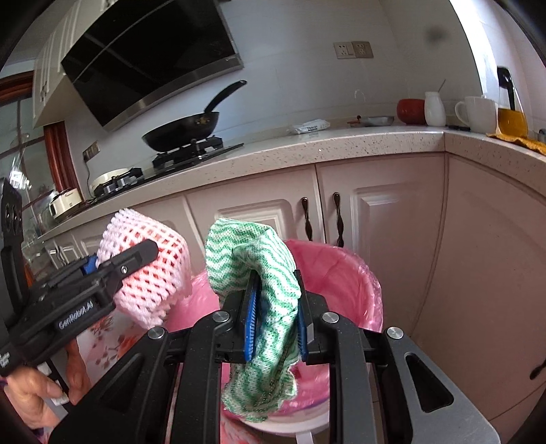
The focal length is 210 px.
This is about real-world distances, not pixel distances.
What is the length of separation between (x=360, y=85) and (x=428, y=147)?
2.083 ft

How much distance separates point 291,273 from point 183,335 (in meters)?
0.059

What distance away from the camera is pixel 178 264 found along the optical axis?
0.538 feet

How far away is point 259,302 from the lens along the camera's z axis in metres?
0.097

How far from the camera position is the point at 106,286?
0.090 metres

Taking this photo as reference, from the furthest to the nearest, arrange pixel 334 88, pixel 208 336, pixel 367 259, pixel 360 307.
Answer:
pixel 334 88
pixel 367 259
pixel 360 307
pixel 208 336

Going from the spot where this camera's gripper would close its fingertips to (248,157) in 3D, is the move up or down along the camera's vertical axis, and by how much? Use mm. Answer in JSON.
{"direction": "up", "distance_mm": 160}

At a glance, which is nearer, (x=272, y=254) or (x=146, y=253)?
(x=272, y=254)

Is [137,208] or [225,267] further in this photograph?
[137,208]

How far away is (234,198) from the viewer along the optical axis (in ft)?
1.424

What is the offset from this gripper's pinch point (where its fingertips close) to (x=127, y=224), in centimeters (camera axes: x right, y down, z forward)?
(-13.0, -3.7, 2.2)

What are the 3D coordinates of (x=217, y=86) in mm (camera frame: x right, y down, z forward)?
(-265, -649, 802)

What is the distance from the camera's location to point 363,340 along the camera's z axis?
6.8 centimetres

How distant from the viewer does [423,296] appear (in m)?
0.494

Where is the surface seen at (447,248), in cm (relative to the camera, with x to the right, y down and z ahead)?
(41.1, 5.3, 37.5)

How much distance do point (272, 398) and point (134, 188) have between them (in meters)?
0.551

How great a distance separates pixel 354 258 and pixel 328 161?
0.203m

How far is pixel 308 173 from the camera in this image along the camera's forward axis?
1.271ft

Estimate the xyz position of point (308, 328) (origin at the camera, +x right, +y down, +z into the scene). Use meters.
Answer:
(0.013, 0.039, 0.073)

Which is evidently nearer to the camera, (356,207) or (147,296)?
(147,296)

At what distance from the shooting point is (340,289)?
10.99 inches

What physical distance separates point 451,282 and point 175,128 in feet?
2.897

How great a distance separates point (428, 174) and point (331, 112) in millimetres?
607

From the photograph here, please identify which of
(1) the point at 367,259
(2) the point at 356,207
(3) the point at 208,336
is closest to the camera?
(3) the point at 208,336

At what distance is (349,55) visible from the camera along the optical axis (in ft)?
2.160

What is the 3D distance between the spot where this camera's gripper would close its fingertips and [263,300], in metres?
0.036

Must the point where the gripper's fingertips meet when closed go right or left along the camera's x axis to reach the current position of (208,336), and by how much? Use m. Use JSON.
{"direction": "left", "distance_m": 0.025}
